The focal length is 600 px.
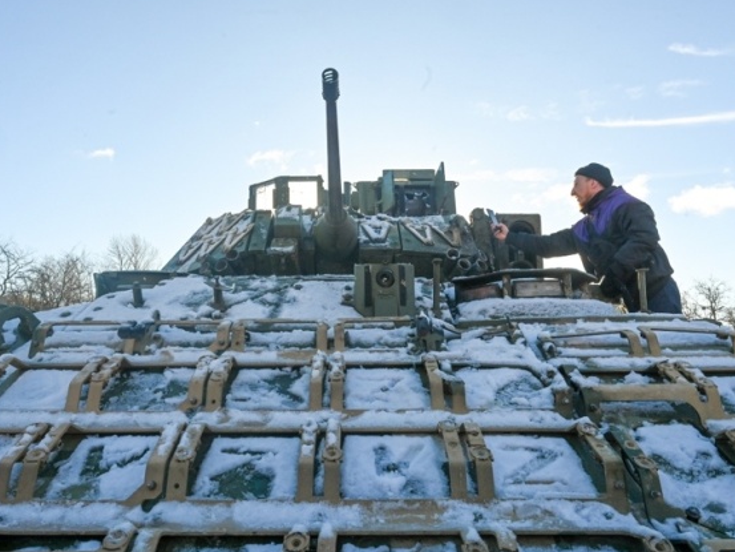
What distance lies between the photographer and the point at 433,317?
422cm

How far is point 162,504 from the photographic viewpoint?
2416mm

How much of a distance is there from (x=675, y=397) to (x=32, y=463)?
302cm

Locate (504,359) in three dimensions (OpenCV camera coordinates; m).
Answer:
(0.78, 0.48, 3.44)

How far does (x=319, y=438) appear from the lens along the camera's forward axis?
9.05ft

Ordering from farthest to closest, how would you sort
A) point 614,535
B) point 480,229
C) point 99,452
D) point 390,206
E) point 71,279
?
1. point 71,279
2. point 390,206
3. point 480,229
4. point 99,452
5. point 614,535

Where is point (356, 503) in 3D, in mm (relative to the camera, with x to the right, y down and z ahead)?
(-43, 919, 2406)

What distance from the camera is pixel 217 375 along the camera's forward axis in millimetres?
3103

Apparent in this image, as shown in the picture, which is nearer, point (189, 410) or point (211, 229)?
point (189, 410)

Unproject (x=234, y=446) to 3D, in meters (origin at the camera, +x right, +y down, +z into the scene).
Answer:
(-0.62, 0.79, 2.75)

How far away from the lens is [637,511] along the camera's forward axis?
8.01 ft

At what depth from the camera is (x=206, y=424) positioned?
2785 mm

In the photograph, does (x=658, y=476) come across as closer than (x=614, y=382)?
Yes

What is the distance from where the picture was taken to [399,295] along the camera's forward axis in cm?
435

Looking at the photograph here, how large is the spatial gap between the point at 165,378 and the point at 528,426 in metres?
1.95

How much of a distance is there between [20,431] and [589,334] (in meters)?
3.13

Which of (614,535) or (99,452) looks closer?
(614,535)

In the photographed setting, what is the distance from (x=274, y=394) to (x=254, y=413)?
238mm

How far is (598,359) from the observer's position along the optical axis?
342 cm

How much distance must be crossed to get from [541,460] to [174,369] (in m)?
2.03

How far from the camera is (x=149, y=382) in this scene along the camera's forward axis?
3.30 m

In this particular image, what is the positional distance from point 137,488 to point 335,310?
2.34 m

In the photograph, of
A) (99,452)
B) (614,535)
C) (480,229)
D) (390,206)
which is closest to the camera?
(614,535)
